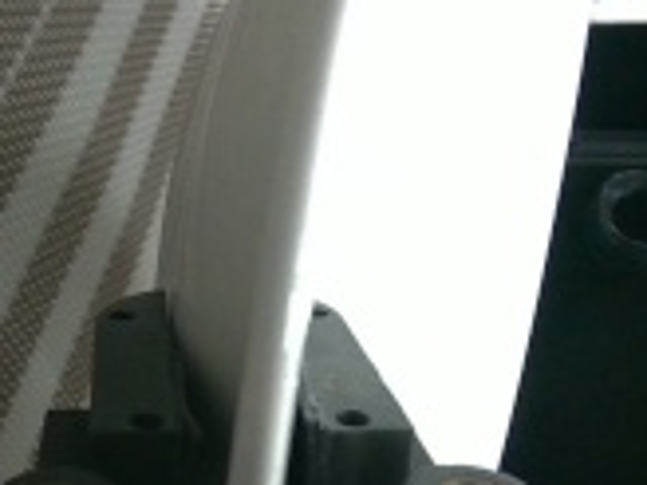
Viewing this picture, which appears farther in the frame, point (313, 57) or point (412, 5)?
point (412, 5)

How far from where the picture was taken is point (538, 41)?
0.718ft

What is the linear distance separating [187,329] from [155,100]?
0.096m

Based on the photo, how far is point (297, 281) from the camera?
0.071 meters

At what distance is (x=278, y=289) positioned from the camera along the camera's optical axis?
0.071 metres

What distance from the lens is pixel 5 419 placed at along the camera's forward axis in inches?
5.09

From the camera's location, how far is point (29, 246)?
0.133 metres

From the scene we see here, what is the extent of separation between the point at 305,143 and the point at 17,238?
0.250 ft

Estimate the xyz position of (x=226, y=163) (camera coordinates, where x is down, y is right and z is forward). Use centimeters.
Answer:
(-0.8, -1.1, 9.2)

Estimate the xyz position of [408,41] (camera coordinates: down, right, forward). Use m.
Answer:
(-0.043, 0.017, 0.196)

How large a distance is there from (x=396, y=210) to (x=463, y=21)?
0.044 metres

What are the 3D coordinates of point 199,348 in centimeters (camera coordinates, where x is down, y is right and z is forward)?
(1.1, -1.3, 9.1)

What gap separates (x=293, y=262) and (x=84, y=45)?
0.093m

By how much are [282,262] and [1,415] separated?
0.259ft

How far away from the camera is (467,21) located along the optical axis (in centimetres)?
20.4

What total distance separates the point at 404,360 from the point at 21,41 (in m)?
0.121

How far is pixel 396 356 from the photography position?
8.19 inches

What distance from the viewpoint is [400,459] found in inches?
2.95

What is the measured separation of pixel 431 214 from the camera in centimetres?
21.4

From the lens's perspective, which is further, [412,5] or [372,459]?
[412,5]
